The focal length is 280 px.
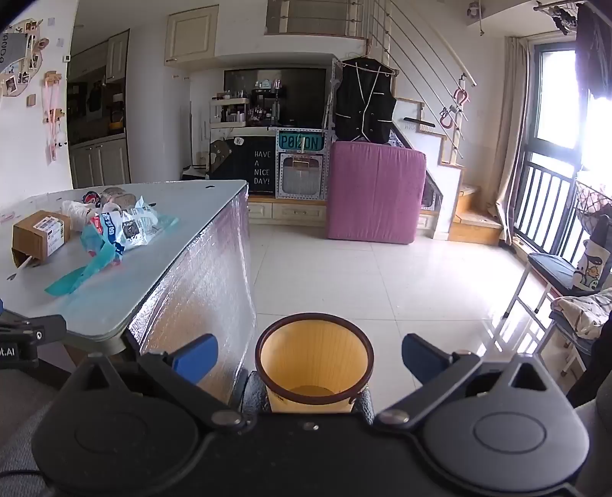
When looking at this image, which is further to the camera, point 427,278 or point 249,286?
point 427,278

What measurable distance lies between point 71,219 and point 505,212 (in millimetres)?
3169

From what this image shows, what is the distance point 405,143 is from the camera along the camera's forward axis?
204.4 centimetres

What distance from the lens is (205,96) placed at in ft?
7.54

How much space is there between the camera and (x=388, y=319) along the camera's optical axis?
1.46m

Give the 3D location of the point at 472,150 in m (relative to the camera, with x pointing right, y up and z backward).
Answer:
(1.635, 1.175, -2.415)

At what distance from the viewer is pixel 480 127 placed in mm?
2288

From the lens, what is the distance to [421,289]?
172.9cm

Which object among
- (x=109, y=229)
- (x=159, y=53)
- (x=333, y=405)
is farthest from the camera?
(x=159, y=53)

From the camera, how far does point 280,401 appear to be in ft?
1.76

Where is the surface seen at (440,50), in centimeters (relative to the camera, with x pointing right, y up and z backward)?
(103.3, 174.2, -163.7)

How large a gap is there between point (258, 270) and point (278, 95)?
1.48m

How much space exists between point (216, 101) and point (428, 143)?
5.979 feet

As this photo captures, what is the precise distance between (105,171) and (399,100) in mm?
2803

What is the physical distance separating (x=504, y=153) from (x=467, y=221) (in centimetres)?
91.9

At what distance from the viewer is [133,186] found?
810 mm

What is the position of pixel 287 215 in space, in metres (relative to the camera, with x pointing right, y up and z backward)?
(-0.218, 0.424, -2.400)

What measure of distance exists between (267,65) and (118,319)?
267.8 centimetres

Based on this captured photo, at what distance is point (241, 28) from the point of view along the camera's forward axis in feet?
5.26

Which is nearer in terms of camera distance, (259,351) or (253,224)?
(259,351)

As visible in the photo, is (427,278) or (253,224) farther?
(253,224)

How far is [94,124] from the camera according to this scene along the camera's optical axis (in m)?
2.29

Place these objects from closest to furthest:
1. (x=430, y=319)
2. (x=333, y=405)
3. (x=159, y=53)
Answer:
1. (x=333, y=405)
2. (x=430, y=319)
3. (x=159, y=53)
